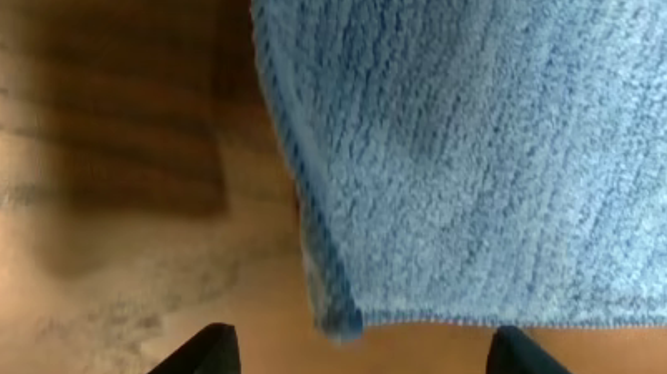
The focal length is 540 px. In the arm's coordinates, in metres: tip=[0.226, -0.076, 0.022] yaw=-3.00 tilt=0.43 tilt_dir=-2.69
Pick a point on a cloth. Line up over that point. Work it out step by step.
Cloth: at (571, 40)
Going straight down, the gripper lands at: (294, 259)
Offset right in the image ≈ 0.070 m
Offset up in the image ≈ 0.048 m
Image right, in the arm's axes = (cos(yaw), sin(yaw)) = (cos(-3.00), sin(-3.00)) = (-0.990, -0.141)
Image up, in the arm's axes = (-sin(yaw), cos(yaw)) = (0.141, -0.990)
Move = offset right × image right + offset up × image up = 0.070 × (-0.990, -0.141) + 0.048 × (0.141, -0.990) = (-0.063, -0.057) m
New position = tip + move = (0.226, -0.076) + (-0.063, -0.057) = (0.163, -0.133) m
Length of the move = √((-0.063)² + (-0.057)²) = 0.085 m
Already lined up (within 0.02 m)? 0.085 ≥ 0.02, so no
